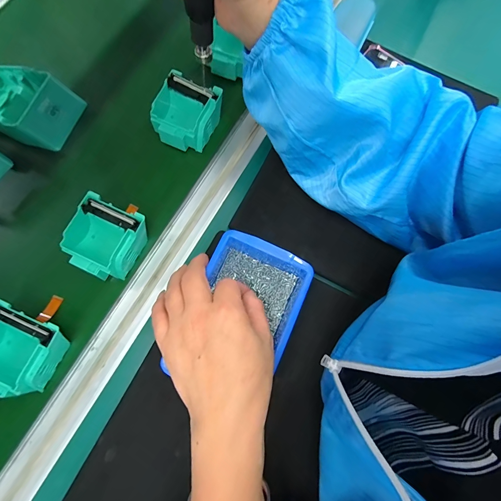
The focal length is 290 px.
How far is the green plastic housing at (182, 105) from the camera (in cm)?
37.1
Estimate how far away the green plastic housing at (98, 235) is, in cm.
33.2
